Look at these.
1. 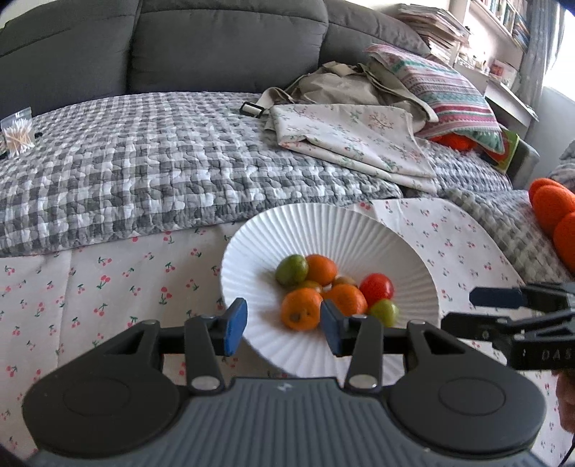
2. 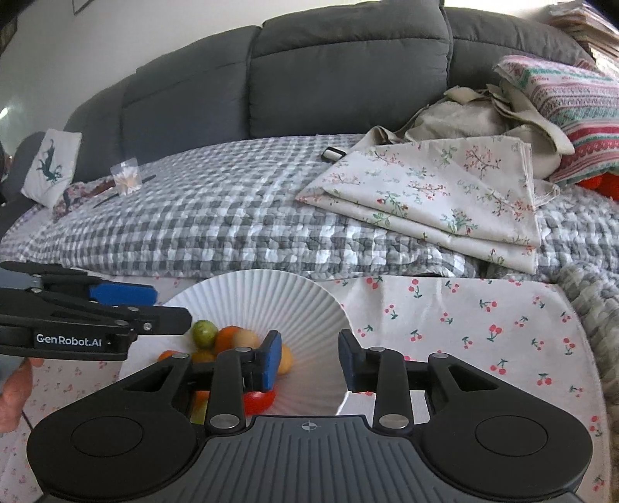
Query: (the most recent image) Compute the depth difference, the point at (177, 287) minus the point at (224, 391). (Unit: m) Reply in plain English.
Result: Something like 0.288 m.
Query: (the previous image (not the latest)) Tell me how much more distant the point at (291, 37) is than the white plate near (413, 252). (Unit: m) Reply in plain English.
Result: It's 0.342 m farther away.
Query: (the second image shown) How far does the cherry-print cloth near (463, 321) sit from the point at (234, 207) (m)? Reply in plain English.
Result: Around 0.320 m.
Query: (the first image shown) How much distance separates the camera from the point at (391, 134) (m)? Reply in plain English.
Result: Roughly 0.492 m.
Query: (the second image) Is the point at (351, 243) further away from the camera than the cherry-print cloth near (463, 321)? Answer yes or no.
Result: yes
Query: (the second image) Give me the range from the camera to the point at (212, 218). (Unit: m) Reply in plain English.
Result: About 0.379 m.
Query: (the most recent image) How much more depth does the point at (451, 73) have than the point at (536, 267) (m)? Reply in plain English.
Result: That's about 0.312 m.
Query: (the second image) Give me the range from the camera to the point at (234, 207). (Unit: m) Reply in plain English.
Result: 0.390 m.
